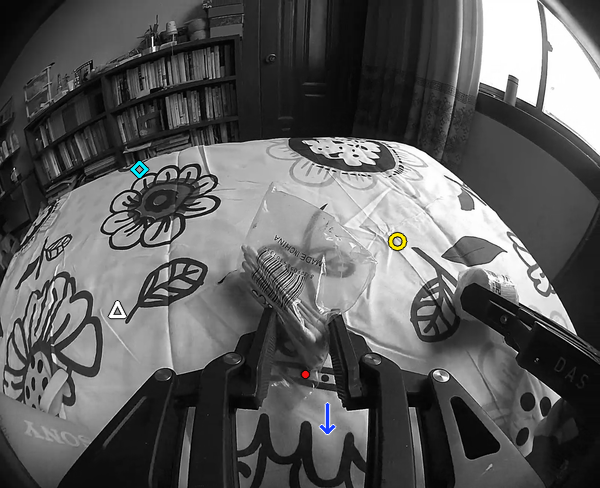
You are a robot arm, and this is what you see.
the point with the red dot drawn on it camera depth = 4.4 inches
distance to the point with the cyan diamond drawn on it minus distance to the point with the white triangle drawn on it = 5.4 inches
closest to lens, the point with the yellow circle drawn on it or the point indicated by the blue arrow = the point indicated by the blue arrow
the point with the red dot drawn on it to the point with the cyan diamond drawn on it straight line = 13.4 inches
